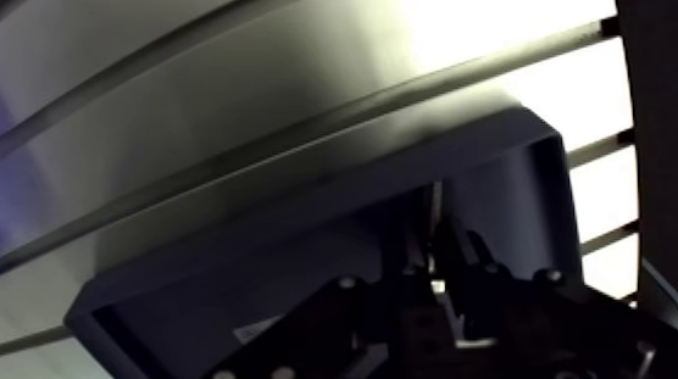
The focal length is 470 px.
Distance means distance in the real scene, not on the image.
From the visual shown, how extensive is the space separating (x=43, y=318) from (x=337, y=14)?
0.705 ft

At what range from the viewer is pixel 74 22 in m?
0.147

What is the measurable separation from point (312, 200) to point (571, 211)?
9.4 centimetres

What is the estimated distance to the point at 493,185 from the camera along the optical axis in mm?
177

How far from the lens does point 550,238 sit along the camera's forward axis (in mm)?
185

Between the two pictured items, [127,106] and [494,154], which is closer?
[494,154]

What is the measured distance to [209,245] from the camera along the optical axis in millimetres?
173

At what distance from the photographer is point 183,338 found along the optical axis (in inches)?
8.17

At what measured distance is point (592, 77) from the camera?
16.3cm

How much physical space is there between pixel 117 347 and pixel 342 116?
14.0cm

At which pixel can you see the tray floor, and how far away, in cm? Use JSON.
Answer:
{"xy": [261, 277], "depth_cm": 19.2}

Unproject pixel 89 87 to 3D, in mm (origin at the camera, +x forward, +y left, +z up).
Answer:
(163, 99, 41)

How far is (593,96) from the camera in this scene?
16.6cm

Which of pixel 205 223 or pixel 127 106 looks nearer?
pixel 127 106

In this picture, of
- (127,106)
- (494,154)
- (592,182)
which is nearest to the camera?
(494,154)

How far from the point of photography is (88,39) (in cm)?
15.0

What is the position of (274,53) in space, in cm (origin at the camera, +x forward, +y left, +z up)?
(15.7, 2.2, 4.7)

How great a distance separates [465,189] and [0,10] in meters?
0.205
